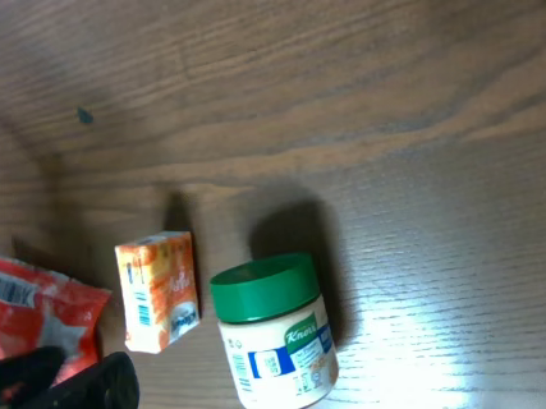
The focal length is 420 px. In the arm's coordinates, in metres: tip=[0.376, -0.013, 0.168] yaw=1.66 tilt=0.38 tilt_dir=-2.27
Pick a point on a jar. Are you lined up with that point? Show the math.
Jar: at (269, 304)
Going straight down, the gripper lands at: (412, 239)
Error right in the image ≈ -0.072 m
Error up in the image ≈ -0.030 m
Image right, in the arm's axes = (cos(yaw), sin(yaw)) = (cos(1.66), sin(1.66)) = (-0.089, 0.996)
Image up, in the arm's axes = (-sin(yaw), cos(yaw)) = (-0.996, -0.089)
Move = error right × image right + error up × image up = -0.072 × (-0.089, 0.996) + (-0.030) × (-0.996, -0.089) = (0.036, -0.069) m
Target = tip + move = (0.376, -0.013) + (0.036, -0.069) = (0.412, -0.082) m
Length of the move = √(0.036² + (-0.069)²) = 0.078 m
Lined up (within 0.02 m)? 0.078 ≥ 0.02, so no
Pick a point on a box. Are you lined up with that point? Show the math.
Box: at (155, 260)
Going straight down, the gripper lands at: (412, 239)
Error right in the image ≈ -0.164 m
Error up in the image ≈ -0.016 m
Image right, in the arm's axes = (cos(yaw), sin(yaw)) = (cos(1.66), sin(1.66)) = (-0.089, 0.996)
Image up, in the arm's axes = (-sin(yaw), cos(yaw)) = (-0.996, -0.089)
Move = error right × image right + error up × image up = -0.164 × (-0.089, 0.996) + (-0.016) × (-0.996, -0.089) = (0.031, -0.162) m
Target = tip + move = (0.376, -0.013) + (0.031, -0.162) = (0.407, -0.175) m
Length of the move = √(0.031² + (-0.162)²) = 0.165 m
Lined up (within 0.02 m)? 0.165 ≥ 0.02, so no
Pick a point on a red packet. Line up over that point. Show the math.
Red packet: at (45, 306)
Going straight down, the gripper lands at: (412, 239)
Error right in the image ≈ -0.293 m
Error up in the image ≈ -0.069 m
Image right, in the arm's axes = (cos(yaw), sin(yaw)) = (cos(1.66), sin(1.66)) = (-0.089, 0.996)
Image up, in the arm's axes = (-sin(yaw), cos(yaw)) = (-0.996, -0.089)
Move = error right × image right + error up × image up = -0.293 × (-0.089, 0.996) + (-0.069) × (-0.996, -0.089) = (0.095, -0.286) m
Target = tip + move = (0.376, -0.013) + (0.095, -0.286) = (0.471, -0.299) m
Length of the move = √(0.095² + (-0.286)²) = 0.301 m
Lined up before the move (within 0.02 m)? 0.301 ≥ 0.02, so no
